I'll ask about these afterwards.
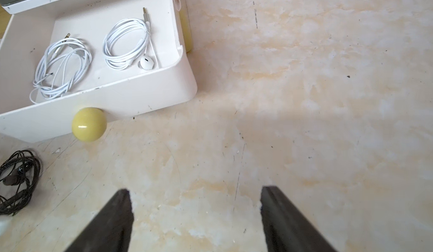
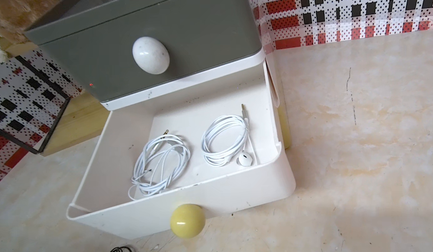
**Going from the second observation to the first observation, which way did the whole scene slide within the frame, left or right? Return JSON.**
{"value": "left"}

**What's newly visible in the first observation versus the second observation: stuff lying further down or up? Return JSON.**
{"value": "down"}

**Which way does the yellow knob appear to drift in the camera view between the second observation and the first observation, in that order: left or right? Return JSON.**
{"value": "left"}

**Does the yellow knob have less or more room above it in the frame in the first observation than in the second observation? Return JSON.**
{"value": "less"}

